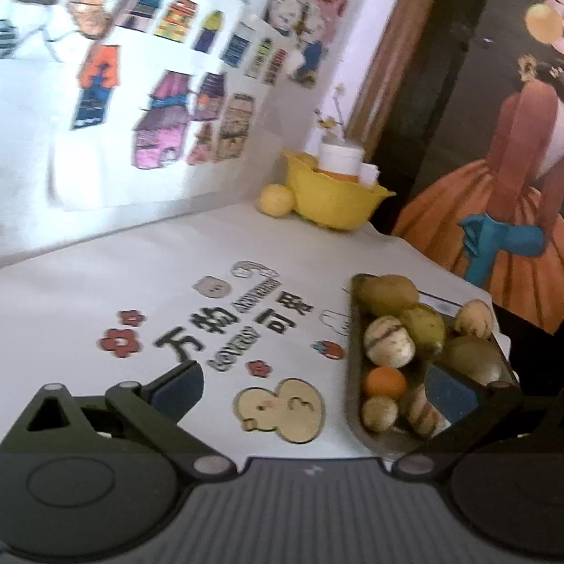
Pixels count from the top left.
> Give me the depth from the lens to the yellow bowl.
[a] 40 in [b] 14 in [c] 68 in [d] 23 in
[d] 23 in
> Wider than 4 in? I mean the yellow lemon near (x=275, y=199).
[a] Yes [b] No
[b] No
